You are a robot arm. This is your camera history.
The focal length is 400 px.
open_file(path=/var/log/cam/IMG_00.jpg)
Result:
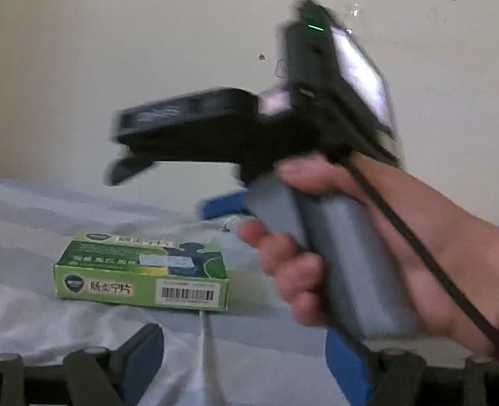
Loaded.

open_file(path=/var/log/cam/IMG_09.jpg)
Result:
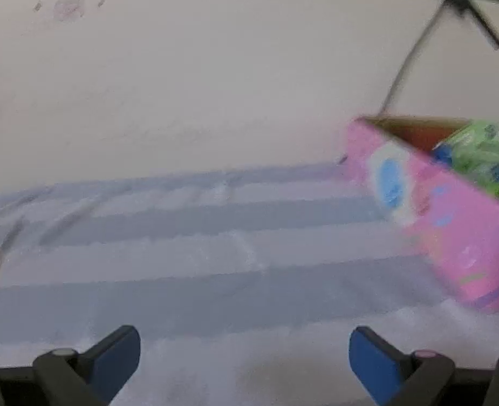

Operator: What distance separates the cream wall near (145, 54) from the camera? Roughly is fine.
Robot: 0.44 m
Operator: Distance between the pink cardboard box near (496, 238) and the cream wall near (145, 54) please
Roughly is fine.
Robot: 0.40 m
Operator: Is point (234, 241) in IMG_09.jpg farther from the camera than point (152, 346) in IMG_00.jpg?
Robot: yes
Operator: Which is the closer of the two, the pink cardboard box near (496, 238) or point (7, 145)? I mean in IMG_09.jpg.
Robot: the pink cardboard box near (496, 238)
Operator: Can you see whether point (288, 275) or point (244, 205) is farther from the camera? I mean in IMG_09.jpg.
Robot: point (244, 205)
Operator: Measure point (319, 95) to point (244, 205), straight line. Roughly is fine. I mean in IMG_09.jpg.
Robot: 0.20 m
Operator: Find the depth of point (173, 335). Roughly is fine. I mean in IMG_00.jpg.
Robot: 0.25 m
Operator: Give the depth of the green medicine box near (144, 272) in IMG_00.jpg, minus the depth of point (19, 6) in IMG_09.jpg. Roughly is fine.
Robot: -0.11 m
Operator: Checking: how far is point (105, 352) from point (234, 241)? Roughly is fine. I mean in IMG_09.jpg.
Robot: 0.21 m
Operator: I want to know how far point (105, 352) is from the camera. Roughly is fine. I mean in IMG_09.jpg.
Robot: 0.11 m
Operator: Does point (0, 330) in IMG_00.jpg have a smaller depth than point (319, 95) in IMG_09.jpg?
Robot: yes
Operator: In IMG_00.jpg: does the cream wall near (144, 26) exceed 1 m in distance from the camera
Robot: no
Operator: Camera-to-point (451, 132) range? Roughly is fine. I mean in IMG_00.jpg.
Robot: 0.51 m
